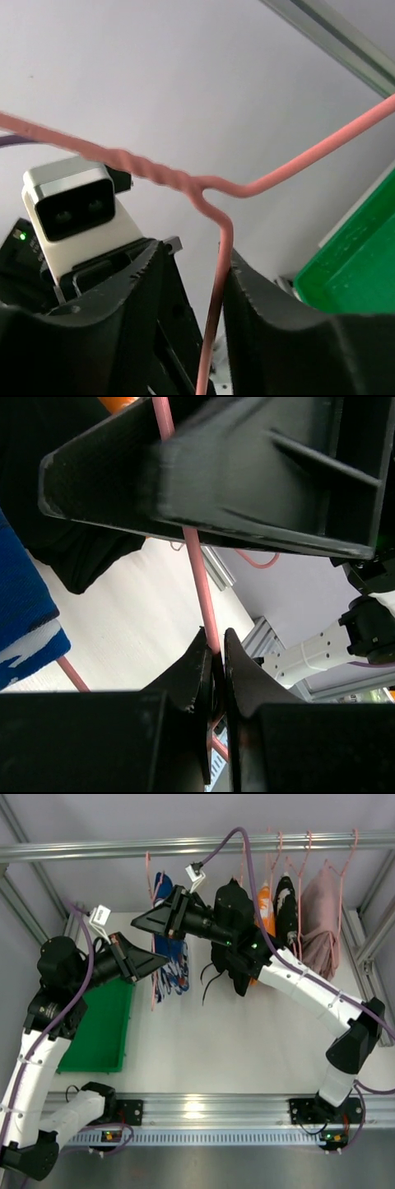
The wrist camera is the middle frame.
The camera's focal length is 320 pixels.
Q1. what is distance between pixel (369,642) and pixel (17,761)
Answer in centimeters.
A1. They're about 47.7 centimeters apart.

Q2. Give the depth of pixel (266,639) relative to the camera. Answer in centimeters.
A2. I'd estimate 92.6 centimeters.

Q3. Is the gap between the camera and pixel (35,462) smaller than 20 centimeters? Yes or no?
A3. No

